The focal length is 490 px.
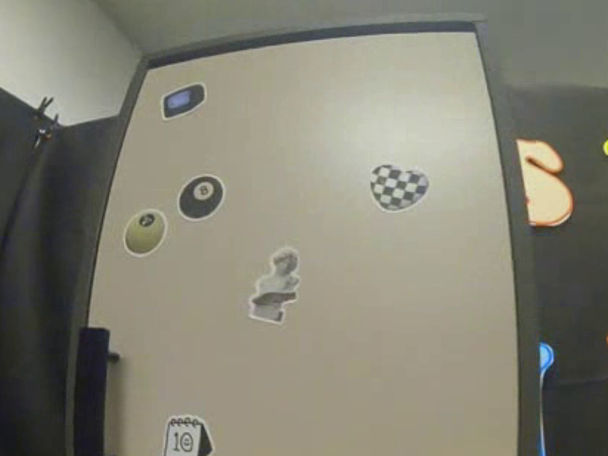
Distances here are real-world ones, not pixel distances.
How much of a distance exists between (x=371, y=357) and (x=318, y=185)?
0.164m

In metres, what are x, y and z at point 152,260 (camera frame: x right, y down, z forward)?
(-0.134, 0.029, 0.398)

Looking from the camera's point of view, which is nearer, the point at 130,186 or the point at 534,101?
the point at 130,186

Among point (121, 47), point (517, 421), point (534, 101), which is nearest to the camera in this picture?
point (517, 421)

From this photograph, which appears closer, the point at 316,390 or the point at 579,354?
the point at 316,390

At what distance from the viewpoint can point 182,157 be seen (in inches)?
17.22

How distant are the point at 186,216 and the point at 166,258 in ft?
0.152

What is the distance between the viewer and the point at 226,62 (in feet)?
1.575

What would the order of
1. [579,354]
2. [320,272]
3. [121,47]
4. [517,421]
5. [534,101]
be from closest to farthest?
[517,421], [320,272], [579,354], [534,101], [121,47]

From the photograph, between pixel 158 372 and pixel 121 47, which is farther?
pixel 121 47

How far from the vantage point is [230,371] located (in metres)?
0.340

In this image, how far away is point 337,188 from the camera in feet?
1.243

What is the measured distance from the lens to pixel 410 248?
34.1cm

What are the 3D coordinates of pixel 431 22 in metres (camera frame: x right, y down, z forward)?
(0.123, -0.247, 0.431)

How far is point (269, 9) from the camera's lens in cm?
231.2

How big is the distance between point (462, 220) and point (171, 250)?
0.797 ft

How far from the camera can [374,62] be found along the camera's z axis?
0.424 m

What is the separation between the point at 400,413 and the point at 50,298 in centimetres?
96.9

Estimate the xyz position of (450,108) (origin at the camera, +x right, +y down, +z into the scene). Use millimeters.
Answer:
(123, -121, 381)

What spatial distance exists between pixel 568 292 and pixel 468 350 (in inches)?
23.51

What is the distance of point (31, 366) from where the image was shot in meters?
0.911

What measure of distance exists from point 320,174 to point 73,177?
101.0 cm

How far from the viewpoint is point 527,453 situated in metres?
0.256
